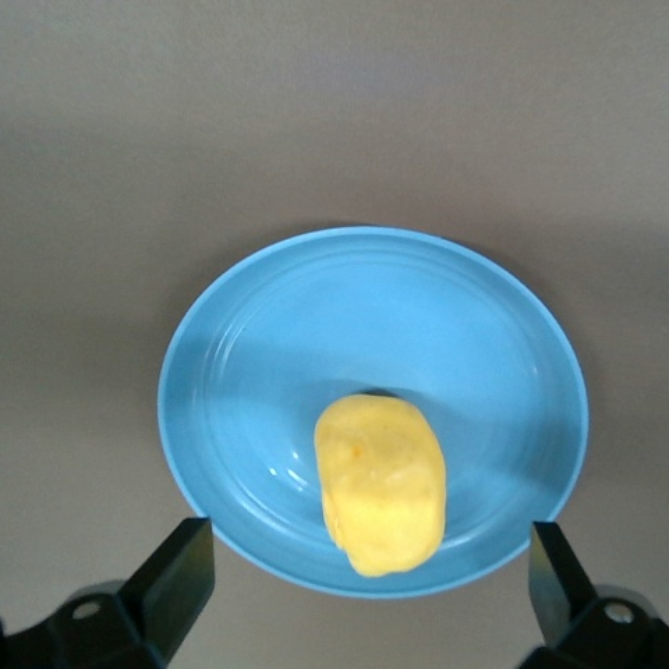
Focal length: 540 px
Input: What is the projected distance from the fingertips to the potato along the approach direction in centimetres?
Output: ~6.9 centimetres
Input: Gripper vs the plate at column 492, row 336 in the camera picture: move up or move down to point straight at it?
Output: Up
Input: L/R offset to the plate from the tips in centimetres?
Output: 4.8 centimetres to the right
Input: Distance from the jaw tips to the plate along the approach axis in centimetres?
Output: ~8.7 centimetres
